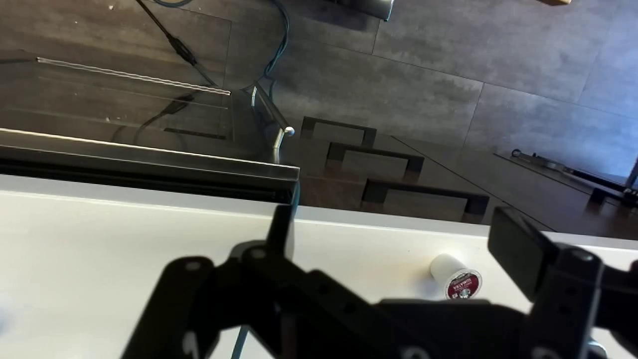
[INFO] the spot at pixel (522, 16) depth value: 111.8 cm
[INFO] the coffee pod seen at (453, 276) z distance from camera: 43.9 cm
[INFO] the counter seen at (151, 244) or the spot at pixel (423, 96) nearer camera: the counter seen at (151, 244)
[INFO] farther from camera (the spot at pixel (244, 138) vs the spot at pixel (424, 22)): the spot at pixel (424, 22)
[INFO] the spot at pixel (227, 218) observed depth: 38.4 cm
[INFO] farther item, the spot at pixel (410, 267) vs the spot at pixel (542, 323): the spot at pixel (410, 267)
